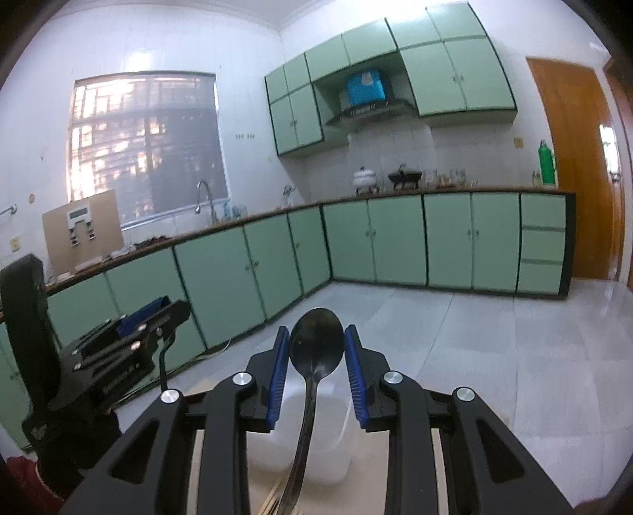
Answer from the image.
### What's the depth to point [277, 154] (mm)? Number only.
2440

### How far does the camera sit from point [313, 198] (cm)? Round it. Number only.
290

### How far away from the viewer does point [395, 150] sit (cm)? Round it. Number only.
208

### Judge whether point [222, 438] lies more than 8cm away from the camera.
No.

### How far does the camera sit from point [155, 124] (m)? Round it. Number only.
1.40

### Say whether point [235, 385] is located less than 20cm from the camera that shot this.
Yes.

